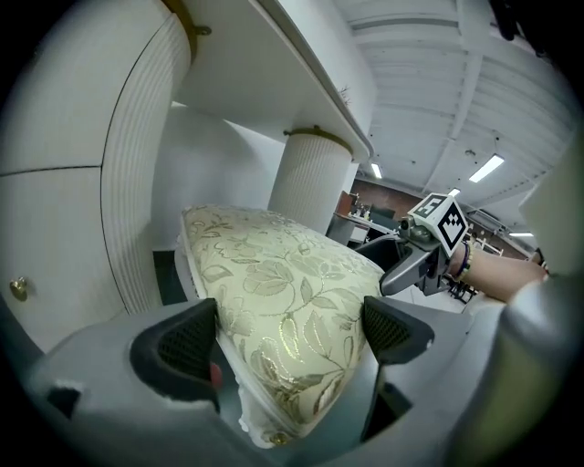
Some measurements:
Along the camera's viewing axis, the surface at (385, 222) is 119.9 inches out.
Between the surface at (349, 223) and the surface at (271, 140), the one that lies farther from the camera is the surface at (349, 223).
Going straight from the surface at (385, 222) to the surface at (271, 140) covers 133.7 inches.
